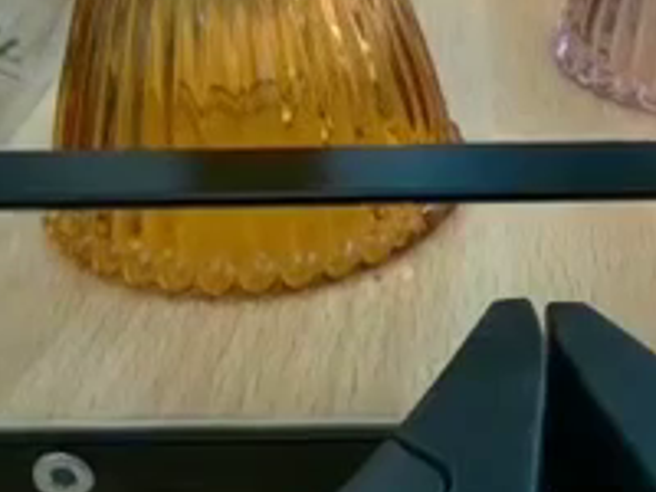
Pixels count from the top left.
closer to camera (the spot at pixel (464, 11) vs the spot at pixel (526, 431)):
The spot at pixel (526, 431)
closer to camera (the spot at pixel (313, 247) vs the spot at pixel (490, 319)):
The spot at pixel (490, 319)
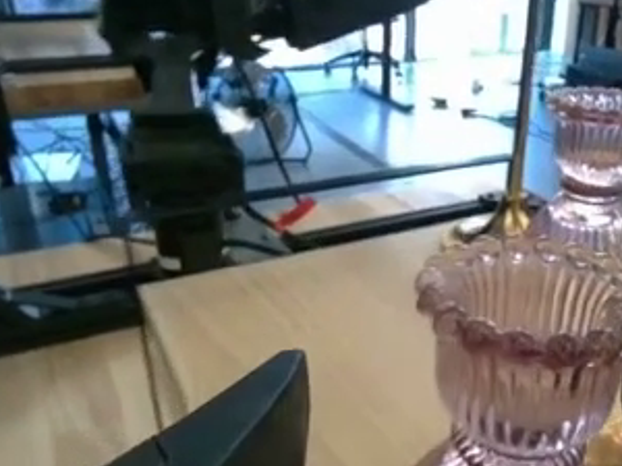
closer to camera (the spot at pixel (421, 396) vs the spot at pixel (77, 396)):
The spot at pixel (421, 396)
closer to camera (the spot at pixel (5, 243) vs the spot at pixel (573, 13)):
The spot at pixel (5, 243)
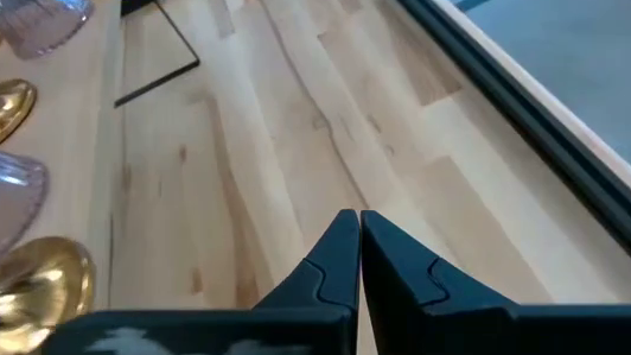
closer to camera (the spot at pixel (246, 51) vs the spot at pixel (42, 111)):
The spot at pixel (42, 111)
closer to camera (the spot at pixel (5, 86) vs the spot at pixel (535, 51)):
The spot at pixel (5, 86)
